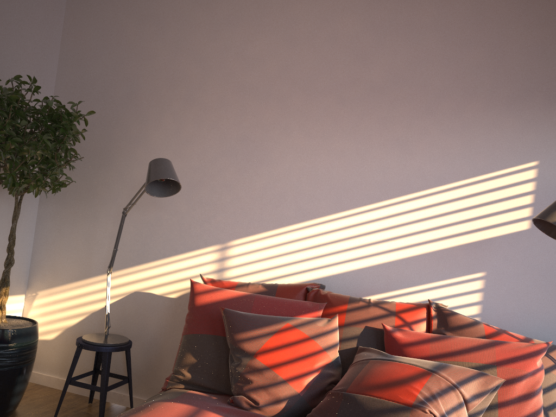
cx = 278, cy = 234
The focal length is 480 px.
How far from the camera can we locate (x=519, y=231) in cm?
265

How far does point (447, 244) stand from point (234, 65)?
1763 millimetres

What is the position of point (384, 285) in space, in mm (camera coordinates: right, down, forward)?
(629, 300, 2834)

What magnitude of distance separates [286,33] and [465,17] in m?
1.07

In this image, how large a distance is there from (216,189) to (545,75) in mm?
2032

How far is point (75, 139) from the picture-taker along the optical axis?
2963 mm

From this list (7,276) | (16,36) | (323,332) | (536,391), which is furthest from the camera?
(16,36)

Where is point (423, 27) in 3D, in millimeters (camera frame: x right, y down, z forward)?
(860, -1225, 2845)

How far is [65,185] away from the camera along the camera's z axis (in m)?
2.88

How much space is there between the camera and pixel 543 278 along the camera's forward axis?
2.60 metres

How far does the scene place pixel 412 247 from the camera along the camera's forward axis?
280 cm

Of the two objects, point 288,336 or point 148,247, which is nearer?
point 288,336

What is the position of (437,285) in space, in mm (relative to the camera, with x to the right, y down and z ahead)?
(912, 288, 2752)

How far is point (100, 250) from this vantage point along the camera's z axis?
11.1 ft

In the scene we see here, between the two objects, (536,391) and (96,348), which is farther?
(96,348)

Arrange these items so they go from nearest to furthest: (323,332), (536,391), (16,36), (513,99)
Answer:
(536,391) < (323,332) < (513,99) < (16,36)

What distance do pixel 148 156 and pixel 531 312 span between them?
8.41 ft

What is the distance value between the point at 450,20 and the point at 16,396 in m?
3.37

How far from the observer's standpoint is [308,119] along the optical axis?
9.88ft

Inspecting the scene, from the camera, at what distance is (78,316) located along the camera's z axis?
134 inches

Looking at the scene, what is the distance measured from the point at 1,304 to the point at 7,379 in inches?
17.4

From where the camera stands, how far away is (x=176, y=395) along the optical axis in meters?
2.13

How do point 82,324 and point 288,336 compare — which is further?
point 82,324
